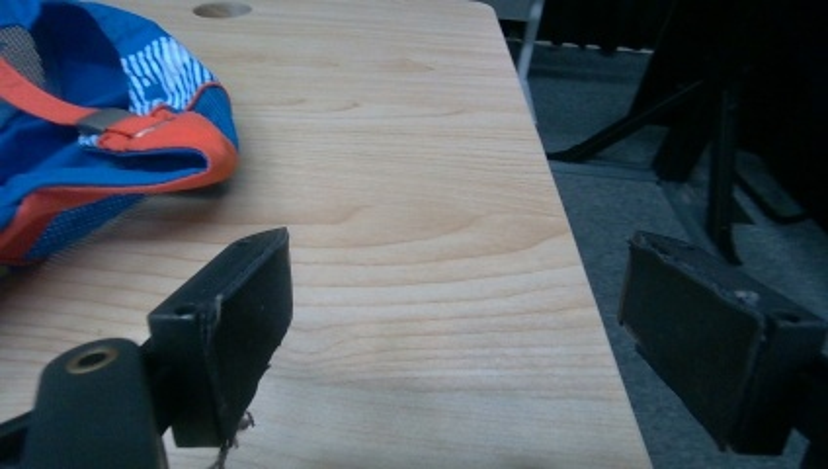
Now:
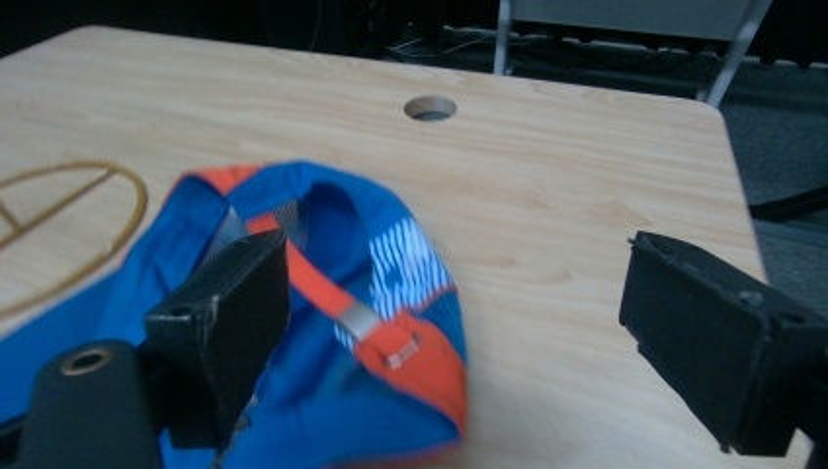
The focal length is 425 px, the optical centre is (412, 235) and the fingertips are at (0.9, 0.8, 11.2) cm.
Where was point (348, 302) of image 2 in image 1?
[93, 112]
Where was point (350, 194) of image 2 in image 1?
[92, 13]
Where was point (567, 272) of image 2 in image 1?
[356, 103]
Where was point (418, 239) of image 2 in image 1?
[178, 49]
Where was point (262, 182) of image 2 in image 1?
out of view
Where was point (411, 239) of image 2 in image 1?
[169, 49]
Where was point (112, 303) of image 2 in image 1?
out of view
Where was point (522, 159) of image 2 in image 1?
[316, 38]
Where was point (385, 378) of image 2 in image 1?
[129, 147]
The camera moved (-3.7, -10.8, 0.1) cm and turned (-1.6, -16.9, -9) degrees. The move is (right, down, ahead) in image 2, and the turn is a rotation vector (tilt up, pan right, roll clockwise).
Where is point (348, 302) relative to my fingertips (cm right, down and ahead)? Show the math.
In image 1: (93, 112)
Lens distortion: small
Corrected for the turn = (93, 112) rotated by (1.6, 16.9, 9) degrees = (275, 85)
Shift in y = 85 − 302 = -217 px
Pixels from centre = 85 − 235 = -150 px
Depth = (focal length × move down − pixels from centre × move ahead) / shift = (425 × (-10.8) − (-150) × 0.1) / (-217) = (-4590 − (-15)) / (-217) = -4575 / (-217) = 21.1 cm
Right of the camera = (x − centre x) × depth / focal length = (348 − 412) × 21.1 / 425 = -3.2 cm
Down from the camera = (y − centre y) × depth / focal length = (302 − 235) × 21.1 / 425 = 3.3 cm
From the fingertips = (right, down, depth) − fingertips = (-3.2, 3.3, 21.1) − (0.9, 0.8, 11.2) = (-4.1, 2.5, 9.9) cm
Is that point where the fingertips would close? no
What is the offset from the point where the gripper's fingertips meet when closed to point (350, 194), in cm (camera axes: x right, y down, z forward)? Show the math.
In image 1: (92, 13)
Lens distortion: small
Corrected for the turn = (92, 13) rotated by (1.6, 16.9, 9) degrees = (285, -2)
Shift in y = -2 − 194 = -196 px
Pixels from centre = -2 − 235 = -237 px
Depth = (focal length × move down − pixels from centre × move ahead) / shift = (425 × (-10.8) − (-237) × 0.1) / (-196) = (-4590 − (-23.7)) / (-196) = -4566.3 / (-196) = 23.3 cm
Right of the camera = (x − centre x) × depth / focal length = (350 − 412) × 23.3 / 425 = -3.4 cm
Down from the camera = (y − centre y) × depth / focal length = (194 − 235) × 23.3 / 425 = -2.2 cm
From the fingertips = (right, down, depth) − fingertips = (-3.4, -2.2, 23.3) − (0.9, 0.8, 11.2) = (-4.3, -3.0, 12.1) cm
Is that point where the fingertips would close? no
